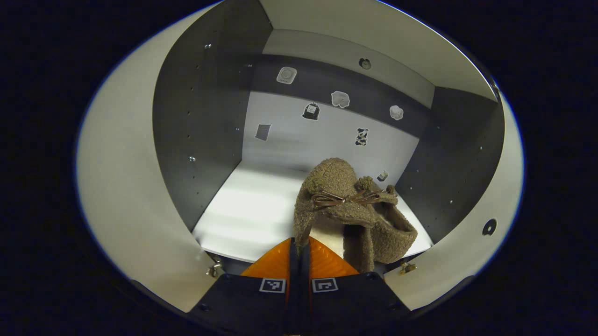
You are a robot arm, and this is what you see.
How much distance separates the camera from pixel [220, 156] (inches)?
Maybe 9.7 inches.
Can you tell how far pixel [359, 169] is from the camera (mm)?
Pixel [359, 169] sits about 401 millimeters away.
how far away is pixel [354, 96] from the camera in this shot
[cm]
Close to 29.8 centimeters.
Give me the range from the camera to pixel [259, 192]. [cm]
Around 29.5 centimeters.
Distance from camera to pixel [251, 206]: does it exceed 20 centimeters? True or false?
true
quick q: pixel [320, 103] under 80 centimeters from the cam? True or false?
true
